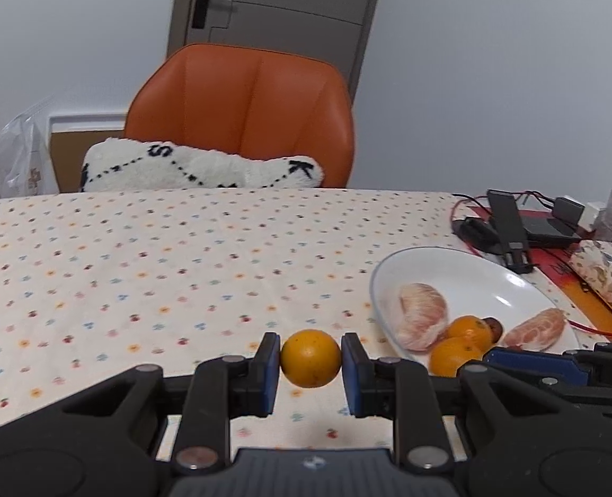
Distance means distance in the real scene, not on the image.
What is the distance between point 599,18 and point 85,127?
178.0 centimetres

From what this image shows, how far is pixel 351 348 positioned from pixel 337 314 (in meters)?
0.204

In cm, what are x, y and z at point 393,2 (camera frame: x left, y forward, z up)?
(-37.3, 143.6, 106.2)

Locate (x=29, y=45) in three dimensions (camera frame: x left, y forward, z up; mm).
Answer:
(1094, 1112, 798)

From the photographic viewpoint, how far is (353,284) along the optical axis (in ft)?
1.226

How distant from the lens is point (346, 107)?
74.2 cm

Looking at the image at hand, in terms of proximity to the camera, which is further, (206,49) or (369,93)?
(369,93)

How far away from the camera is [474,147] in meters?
1.161

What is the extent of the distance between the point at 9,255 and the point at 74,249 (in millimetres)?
70

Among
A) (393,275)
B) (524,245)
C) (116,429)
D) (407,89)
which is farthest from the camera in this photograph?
(407,89)

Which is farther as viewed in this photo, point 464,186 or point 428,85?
point 428,85

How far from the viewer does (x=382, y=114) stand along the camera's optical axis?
5.231ft

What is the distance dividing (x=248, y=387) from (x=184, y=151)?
26.88 inches

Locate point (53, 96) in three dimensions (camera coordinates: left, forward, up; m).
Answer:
(1.029, 1.275, 0.617)

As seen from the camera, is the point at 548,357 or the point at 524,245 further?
the point at 524,245

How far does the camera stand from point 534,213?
0.678m

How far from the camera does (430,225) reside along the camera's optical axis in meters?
0.521

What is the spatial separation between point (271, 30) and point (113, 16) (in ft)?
2.166

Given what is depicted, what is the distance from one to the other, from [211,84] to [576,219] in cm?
78.7

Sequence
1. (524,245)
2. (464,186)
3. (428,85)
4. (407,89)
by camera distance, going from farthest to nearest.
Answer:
(407,89), (428,85), (464,186), (524,245)

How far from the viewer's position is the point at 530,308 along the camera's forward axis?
347 millimetres

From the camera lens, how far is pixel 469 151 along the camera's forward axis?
1.184 meters

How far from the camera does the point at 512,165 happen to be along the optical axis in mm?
1031
